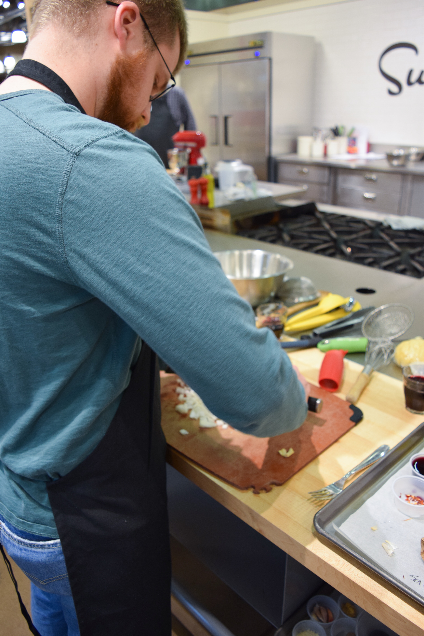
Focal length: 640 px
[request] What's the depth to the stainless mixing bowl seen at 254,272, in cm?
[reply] 189.0
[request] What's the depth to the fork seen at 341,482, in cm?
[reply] 113.2
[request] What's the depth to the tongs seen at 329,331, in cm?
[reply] 160.3
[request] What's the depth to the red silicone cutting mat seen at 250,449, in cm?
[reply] 123.6
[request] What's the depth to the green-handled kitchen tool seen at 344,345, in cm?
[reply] 152.7
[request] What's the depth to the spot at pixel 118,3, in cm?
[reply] 94.7
